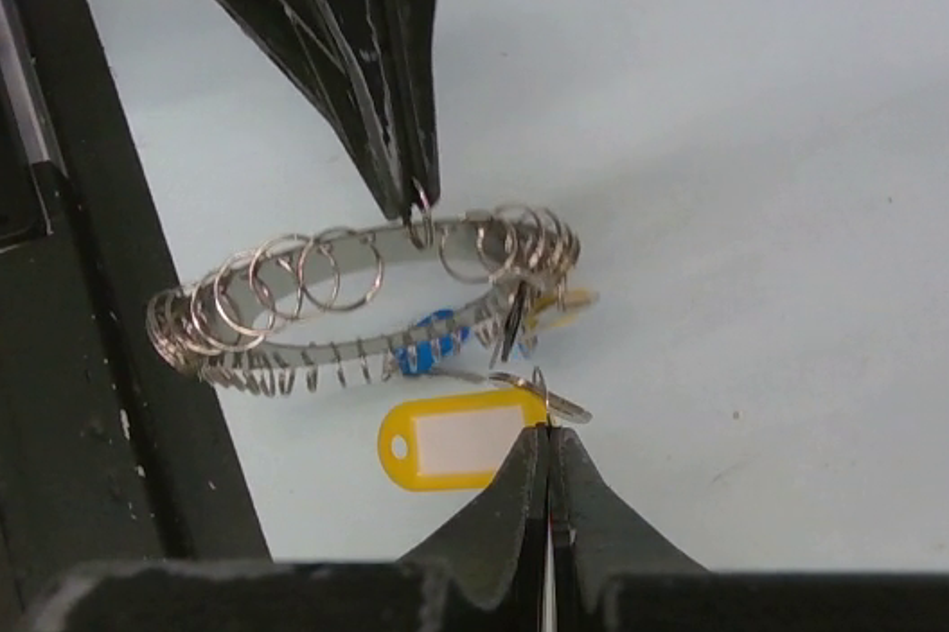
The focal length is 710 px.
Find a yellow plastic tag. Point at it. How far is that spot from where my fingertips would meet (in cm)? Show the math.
Where the fingertips would meet: pixel (548, 440), depth ≈ 14.9 cm
Yellow plastic tag: pixel (441, 444), depth ≈ 16.4 cm
Forward = object depth − fingertip depth = 16.4 − 14.9 = 1.5 cm
Right of the fingertips ≈ -2.5 cm
Down from the fingertips ≈ 0.3 cm
Straight-line distance = √(forward² + right² + down²) = √(1.5² + (-2.5)² + 0.3²) = 2.9 cm
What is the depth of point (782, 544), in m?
0.370
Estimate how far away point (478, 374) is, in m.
0.368
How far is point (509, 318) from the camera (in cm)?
24.7
